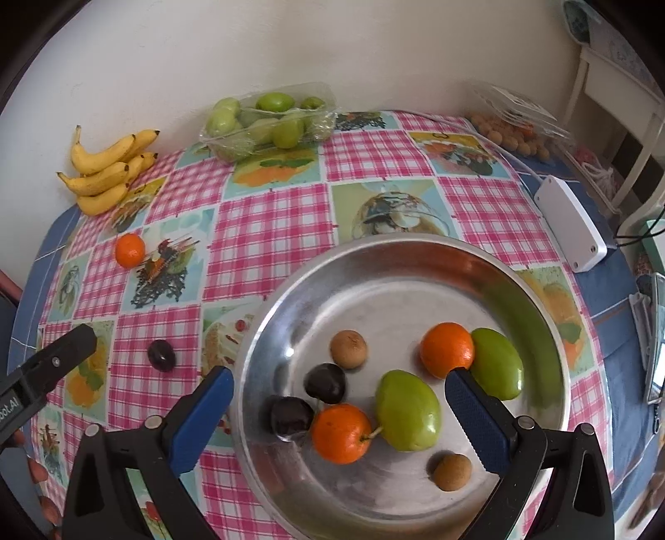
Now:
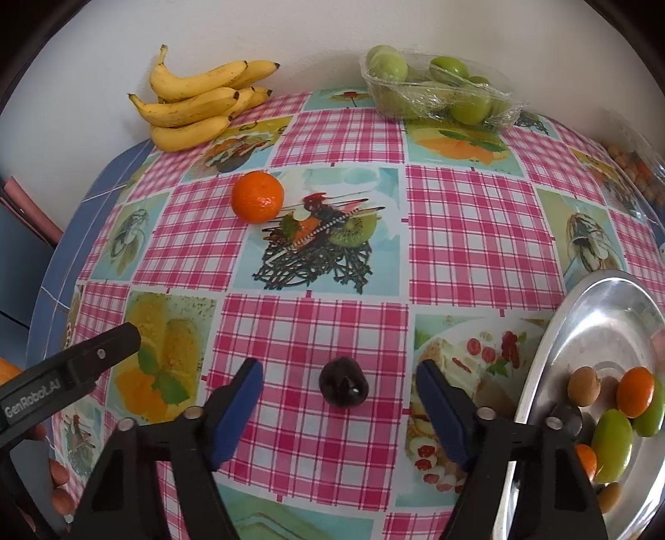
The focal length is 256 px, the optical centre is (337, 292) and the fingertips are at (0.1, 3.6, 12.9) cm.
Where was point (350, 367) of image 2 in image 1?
[159, 344]
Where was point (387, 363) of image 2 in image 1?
[188, 343]
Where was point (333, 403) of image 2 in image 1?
[162, 371]
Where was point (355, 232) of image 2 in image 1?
[180, 262]
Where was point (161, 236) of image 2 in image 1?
[87, 284]
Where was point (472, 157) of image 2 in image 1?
[273, 179]
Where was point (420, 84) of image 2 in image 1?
[243, 129]
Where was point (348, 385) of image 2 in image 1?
[157, 354]
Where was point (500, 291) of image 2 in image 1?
[267, 282]
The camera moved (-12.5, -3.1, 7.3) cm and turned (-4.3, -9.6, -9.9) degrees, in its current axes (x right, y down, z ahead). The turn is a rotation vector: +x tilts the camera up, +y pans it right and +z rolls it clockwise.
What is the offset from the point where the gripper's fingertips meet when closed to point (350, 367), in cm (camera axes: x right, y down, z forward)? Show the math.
Same point in image 1: (159, 344)
Lens distortion: too large to triangulate
Depth ≈ 12.0 cm
Right of the camera = (x - centre x) * depth / focal length = (350 - 337) * 12.0 / 256 = 0.6 cm
Down from the camera = (y - centre y) * depth / focal length = (367 - 292) * 12.0 / 256 = 3.5 cm
From the fingertips = (right, down, depth) - fingertips = (0.6, 3.5, 12.0) - (0.1, 3.6, 12.9) = (0.5, -0.1, -0.9) cm
If I closed now, would that point be between the fingertips? yes
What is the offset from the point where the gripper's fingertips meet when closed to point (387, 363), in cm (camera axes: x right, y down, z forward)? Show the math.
Same point in image 1: (188, 343)
Lens distortion: too large to triangulate
Depth ≈ 13.6 cm
Right of the camera ≈ 2.8 cm
Down from the camera ≈ 3.9 cm
From the fingertips = (right, down, depth) - fingertips = (2.8, 3.9, 13.6) - (0.1, 3.6, 12.9) = (2.7, 0.3, 0.7) cm
If I closed now, would that point be between the fingertips? maybe
